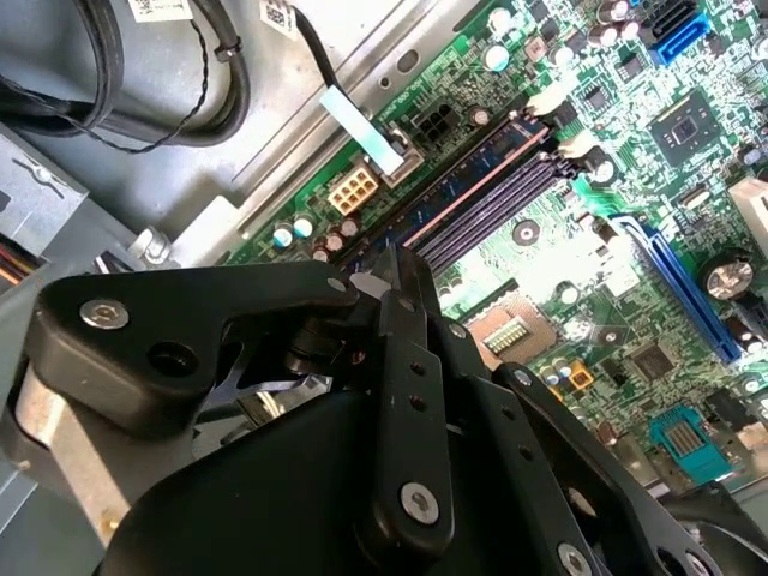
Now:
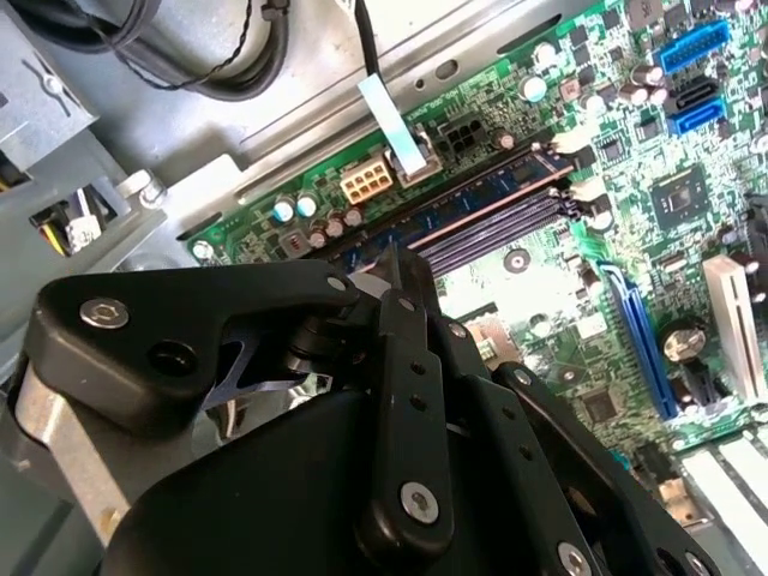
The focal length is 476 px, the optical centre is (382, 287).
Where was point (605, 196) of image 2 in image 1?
[597, 148]
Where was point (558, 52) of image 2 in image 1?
[514, 14]
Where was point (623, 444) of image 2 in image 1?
[689, 396]
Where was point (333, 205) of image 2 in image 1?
[329, 220]
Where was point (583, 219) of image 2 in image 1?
[583, 175]
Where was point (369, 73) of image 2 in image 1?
[328, 87]
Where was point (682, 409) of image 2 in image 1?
[744, 349]
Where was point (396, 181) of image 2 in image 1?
[382, 183]
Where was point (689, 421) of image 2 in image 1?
[758, 359]
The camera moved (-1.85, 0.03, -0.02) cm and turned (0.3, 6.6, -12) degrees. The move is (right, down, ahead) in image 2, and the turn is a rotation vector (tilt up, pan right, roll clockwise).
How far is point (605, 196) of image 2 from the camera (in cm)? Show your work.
In image 1: (597, 148)
Lens distortion: small
Corrected for the turn = (597, 148) rotated by (-0.3, -6.6, 12) degrees = (556, 197)
Shift in x = 556 - 605 = -49 px
Pixels from centre = 556 - 382 = 174 px
Depth = (focal length × move right - pixels from centre × move ahead) / shift = (476 × (-1.85) - 174 × (-0.02)) / (-49) = (-880.6 - (-3.48)) / (-49) = -877.12 / (-49) = 17.9 cm
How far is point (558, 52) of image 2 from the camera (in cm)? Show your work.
In image 1: (514, 14)
Lens distortion: small
Corrected for the turn = (514, 14) rotated by (-0.3, -6.6, 12) degrees = (508, 52)
Shift in x = 508 - 558 = -50 px
Pixels from centre = 508 - 382 = 126 px
Depth = (focal length × move right - pixels from centre × move ahead) / shift = (476 × (-1.85) - 126 × (-0.02)) / (-50) = (-880.6 - (-2.52)) / (-50) = -878.08 / (-50) = 17.6 cm
